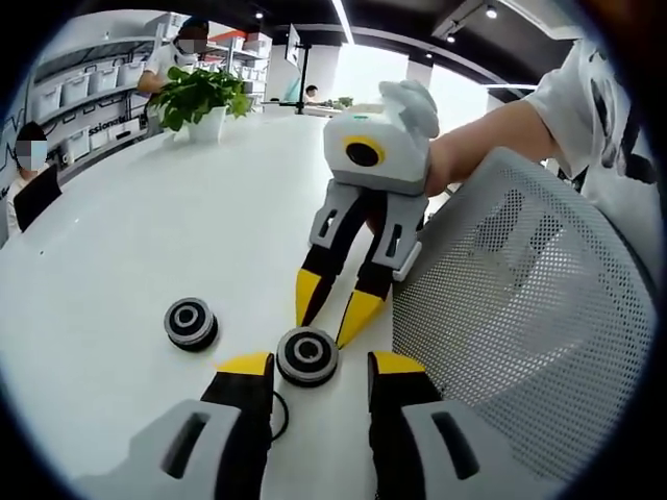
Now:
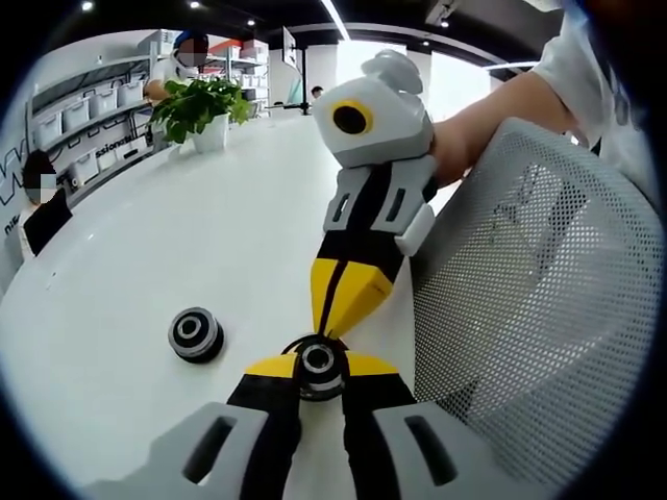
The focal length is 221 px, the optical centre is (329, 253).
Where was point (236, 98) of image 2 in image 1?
[235, 91]
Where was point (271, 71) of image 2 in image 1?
[271, 66]
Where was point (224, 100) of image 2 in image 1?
[224, 93]
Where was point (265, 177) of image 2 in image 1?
[258, 175]
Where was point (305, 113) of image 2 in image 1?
[300, 112]
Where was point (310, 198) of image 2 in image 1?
[301, 200]
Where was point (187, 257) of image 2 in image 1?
[180, 248]
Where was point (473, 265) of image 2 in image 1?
[450, 276]
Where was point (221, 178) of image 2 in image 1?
[215, 171]
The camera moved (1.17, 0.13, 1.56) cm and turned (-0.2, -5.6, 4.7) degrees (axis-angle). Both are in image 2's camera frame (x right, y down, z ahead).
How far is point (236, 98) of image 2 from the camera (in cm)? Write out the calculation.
Match in image 1: (235, 91)
Lens distortion: too large to triangulate
Depth ≈ 55.5 cm
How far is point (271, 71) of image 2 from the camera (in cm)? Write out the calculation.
Match in image 1: (271, 66)
Lens distortion: too large to triangulate
Depth ≈ 352.8 cm
